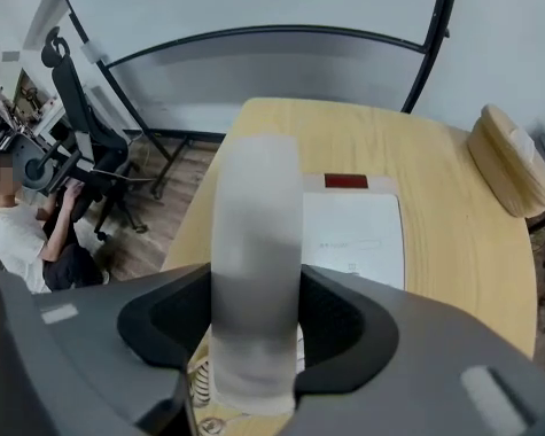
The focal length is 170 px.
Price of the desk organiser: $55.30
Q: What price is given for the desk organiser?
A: The desk organiser is priced at $55.30.
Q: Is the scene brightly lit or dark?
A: The scene is brightly lit.
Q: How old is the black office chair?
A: The photo can't tell that.
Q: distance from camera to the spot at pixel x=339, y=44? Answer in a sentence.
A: The spot at pixel x=339, y=44 sits about 44.6cm away.
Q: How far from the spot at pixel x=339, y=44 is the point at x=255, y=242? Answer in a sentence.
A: I'd say 80.7cm.
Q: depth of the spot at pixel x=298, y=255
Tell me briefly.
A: Roughly 9.0cm.
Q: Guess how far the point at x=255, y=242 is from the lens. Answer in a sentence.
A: It's roughly 8.4cm from the lens.
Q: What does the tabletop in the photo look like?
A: It is a pale, light-wood-coloured surface with rounded corners.
